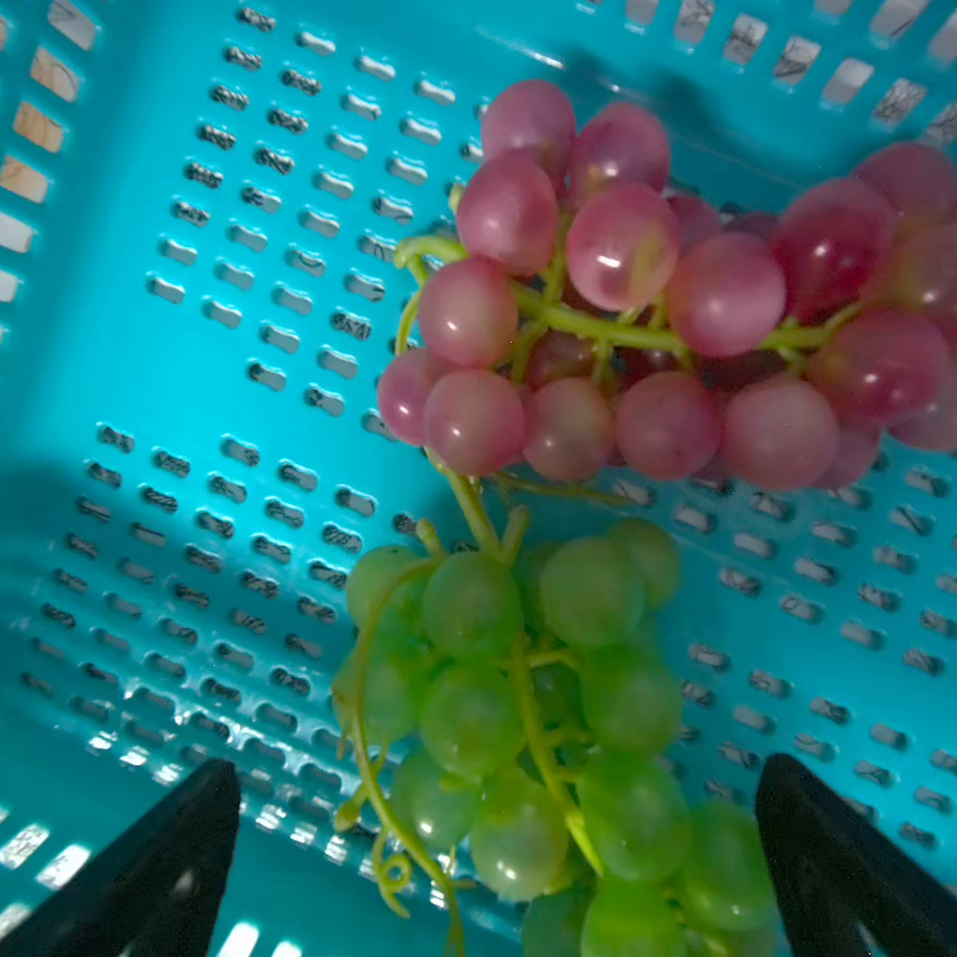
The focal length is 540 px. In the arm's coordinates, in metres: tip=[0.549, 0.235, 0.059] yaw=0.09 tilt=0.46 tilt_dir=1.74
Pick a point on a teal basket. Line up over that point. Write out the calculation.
Teal basket: pixel (65, 473)
Going straight down, the gripper lands at: (499, 701)
Gap right in the image ~ -0.111 m
Gap up in the image ~ 0.052 m
Image right, in the arm's axes = (cos(yaw), sin(yaw)) = (cos(0.09), sin(0.09)) = (0.996, 0.090)
Image up, in the arm's axes = (-sin(yaw), cos(yaw)) = (-0.090, 0.996)
Move = gap right * image right + gap up * image up = -0.111 * (0.996, 0.090) + 0.052 * (-0.090, 0.996) = (-0.115, 0.042) m
Target = tip + move = (0.549, 0.235) + (-0.115, 0.042) = (0.434, 0.277) m
Length of the move = sqrt((-0.115)**2 + 0.042**2) = 0.122 m
Lined up to begin with (within 0.02 m)? 0.122 >= 0.02, so no
